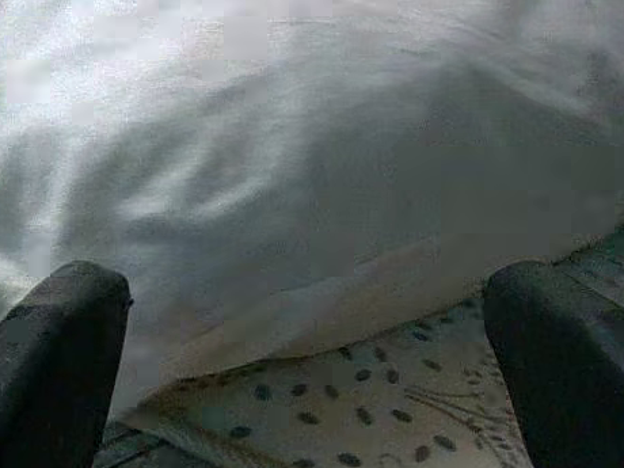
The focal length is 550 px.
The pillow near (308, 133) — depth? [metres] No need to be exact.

The estimated depth of the pillow near (308, 133) from the camera is 0.14 m.

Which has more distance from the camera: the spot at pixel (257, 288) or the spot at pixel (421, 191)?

Comparing the spot at pixel (257, 288) and the spot at pixel (421, 191), the more distant object is the spot at pixel (421, 191).

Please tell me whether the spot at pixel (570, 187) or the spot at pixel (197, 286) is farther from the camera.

Of the spot at pixel (570, 187) and the spot at pixel (197, 286), the one with the larger depth is the spot at pixel (570, 187).

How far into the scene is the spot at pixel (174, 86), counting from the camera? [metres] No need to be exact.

In camera coordinates, the spot at pixel (174, 86) has a depth of 0.14 m.

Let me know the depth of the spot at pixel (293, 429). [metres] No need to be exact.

From where the picture was taken, the spot at pixel (293, 429) is about 0.20 m away.

